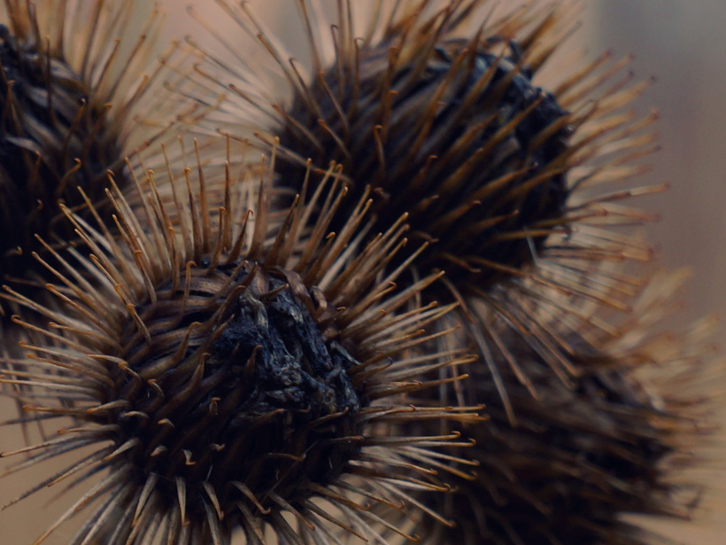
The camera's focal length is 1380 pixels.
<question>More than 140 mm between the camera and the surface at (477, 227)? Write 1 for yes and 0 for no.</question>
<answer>0</answer>
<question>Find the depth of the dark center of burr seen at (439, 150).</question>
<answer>about 89 mm</answer>
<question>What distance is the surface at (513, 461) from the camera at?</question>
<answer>about 94 mm</answer>
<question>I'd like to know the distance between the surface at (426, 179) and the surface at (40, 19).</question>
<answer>about 28 mm</answer>
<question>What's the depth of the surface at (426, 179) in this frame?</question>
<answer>about 88 mm</answer>
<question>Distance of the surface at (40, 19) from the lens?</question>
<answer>about 92 mm</answer>
